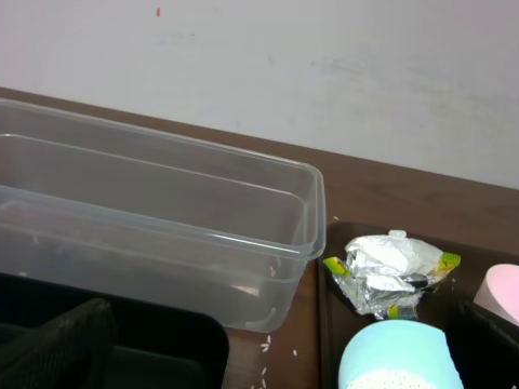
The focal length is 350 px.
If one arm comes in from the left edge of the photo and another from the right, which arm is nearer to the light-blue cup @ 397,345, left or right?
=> Right
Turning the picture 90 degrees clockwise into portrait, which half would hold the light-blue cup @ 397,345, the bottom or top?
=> Bottom
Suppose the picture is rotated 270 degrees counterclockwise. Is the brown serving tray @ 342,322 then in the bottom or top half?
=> Bottom
